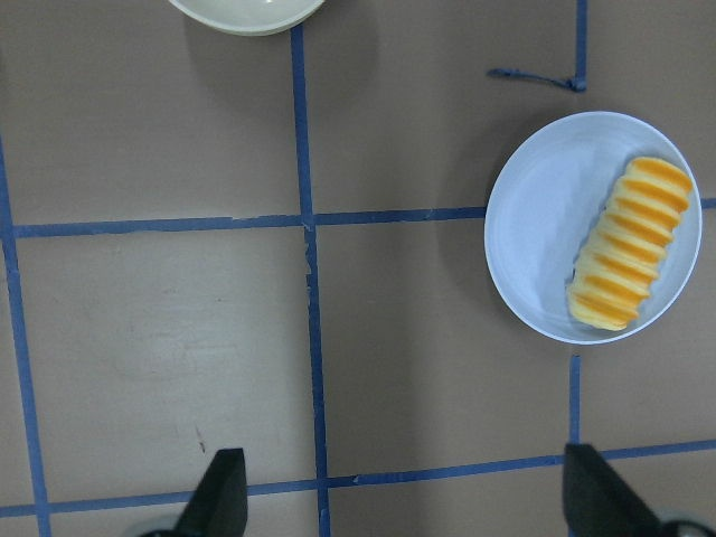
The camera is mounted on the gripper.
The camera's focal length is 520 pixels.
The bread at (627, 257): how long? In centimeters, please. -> 15.2 cm
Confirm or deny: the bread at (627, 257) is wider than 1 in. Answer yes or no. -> yes
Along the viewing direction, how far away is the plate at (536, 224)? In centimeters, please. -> 46.6 cm
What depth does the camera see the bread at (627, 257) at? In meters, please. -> 0.436 m
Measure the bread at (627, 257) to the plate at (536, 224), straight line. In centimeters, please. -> 7.9 cm
